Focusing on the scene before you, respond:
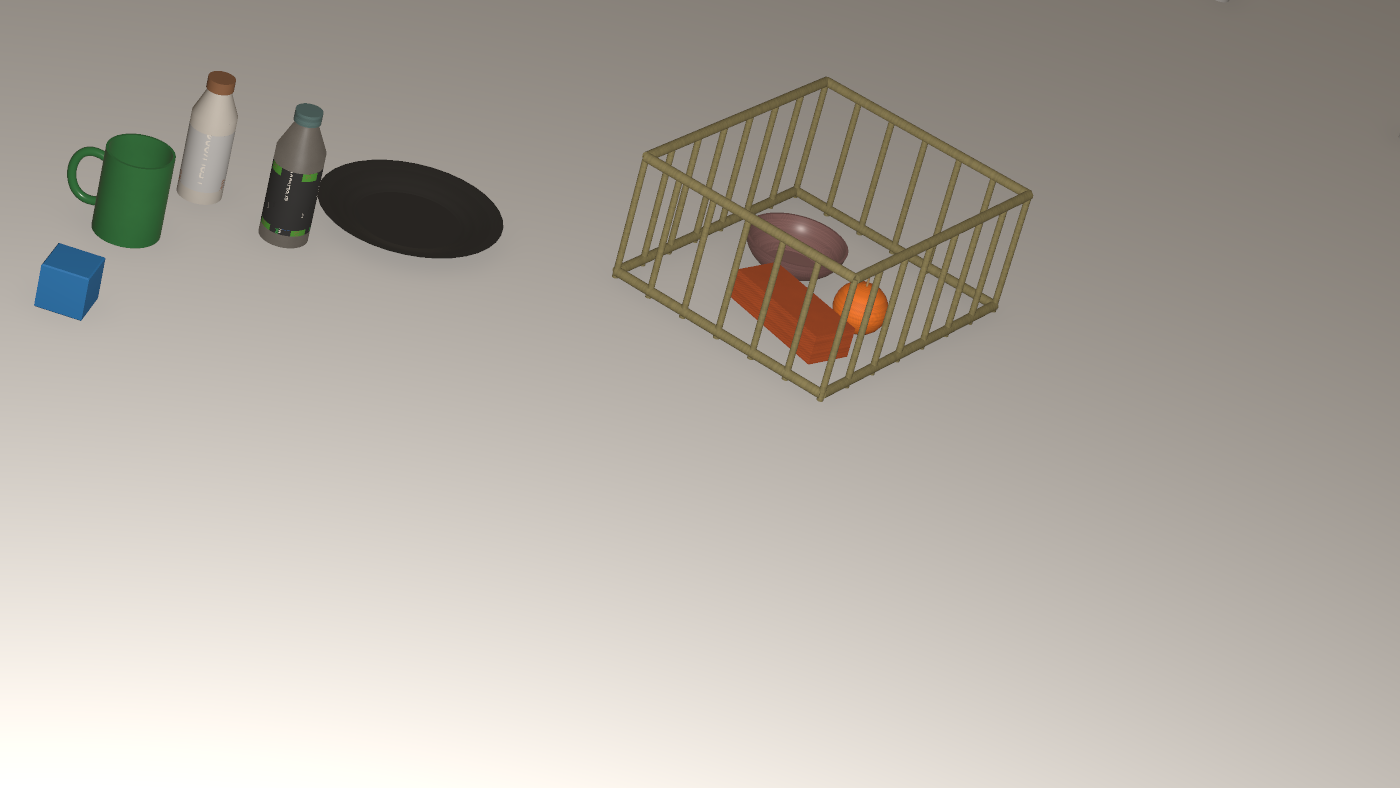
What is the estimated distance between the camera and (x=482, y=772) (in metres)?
3.865

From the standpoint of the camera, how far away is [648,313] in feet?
15.209

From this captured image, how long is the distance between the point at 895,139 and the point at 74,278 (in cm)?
119.4

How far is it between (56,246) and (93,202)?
0.513 ft

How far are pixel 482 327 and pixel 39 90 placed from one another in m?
0.605

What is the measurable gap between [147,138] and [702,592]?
80.8cm

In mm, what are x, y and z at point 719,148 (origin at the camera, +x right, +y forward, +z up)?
(22, 4731, 272)

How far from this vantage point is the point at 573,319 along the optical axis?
458.7 cm

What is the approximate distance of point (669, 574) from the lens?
421.1 centimetres

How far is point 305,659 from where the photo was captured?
3.948 metres

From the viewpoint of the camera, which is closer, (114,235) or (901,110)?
(114,235)

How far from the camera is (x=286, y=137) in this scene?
452.2cm

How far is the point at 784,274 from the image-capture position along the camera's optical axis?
4.704 metres

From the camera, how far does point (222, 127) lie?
4562 millimetres

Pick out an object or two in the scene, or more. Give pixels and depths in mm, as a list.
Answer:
- bowl (803, 232): 4829 mm
- plate (410, 209): 4698 mm

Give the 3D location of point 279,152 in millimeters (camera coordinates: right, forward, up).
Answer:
(-445, 4525, 256)

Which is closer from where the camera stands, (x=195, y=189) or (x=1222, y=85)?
(x=195, y=189)

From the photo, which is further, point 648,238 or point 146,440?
point 648,238
